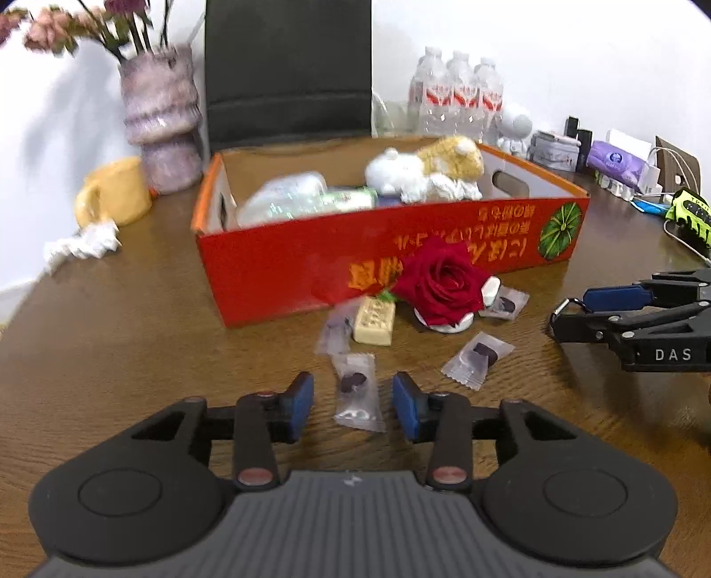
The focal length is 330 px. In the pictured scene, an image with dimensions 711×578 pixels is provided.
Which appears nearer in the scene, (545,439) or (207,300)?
(545,439)

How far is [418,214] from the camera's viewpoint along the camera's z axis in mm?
198

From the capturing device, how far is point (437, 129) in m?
0.570

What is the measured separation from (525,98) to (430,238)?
2.209 feet

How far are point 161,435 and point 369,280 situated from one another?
6.52 inches

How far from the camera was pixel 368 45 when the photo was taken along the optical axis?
39.1 centimetres

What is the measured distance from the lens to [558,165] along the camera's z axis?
62.5 centimetres

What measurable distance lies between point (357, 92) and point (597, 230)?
40.1 cm

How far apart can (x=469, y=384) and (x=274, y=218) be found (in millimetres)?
170

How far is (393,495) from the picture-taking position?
54 millimetres

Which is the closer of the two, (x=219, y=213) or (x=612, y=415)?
(x=612, y=415)

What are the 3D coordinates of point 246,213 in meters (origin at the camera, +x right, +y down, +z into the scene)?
(-0.089, -0.070, 0.261)

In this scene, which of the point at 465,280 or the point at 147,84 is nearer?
the point at 465,280

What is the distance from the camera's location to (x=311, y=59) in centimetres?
39.6

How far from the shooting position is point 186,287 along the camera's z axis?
249 millimetres

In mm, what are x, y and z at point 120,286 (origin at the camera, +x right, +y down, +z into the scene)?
(-217, -11, 254)

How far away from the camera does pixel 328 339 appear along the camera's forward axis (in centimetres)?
19.8

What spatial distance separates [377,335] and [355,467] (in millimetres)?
81

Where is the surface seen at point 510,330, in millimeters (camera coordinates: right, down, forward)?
(107, 23, 208)

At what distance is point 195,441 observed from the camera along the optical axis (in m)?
0.073

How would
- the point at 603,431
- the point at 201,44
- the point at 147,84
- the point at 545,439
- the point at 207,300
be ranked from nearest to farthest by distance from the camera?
1. the point at 545,439
2. the point at 603,431
3. the point at 207,300
4. the point at 147,84
5. the point at 201,44

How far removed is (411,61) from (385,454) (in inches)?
25.79

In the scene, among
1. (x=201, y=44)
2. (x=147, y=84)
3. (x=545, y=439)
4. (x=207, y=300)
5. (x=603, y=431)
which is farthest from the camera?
(x=201, y=44)
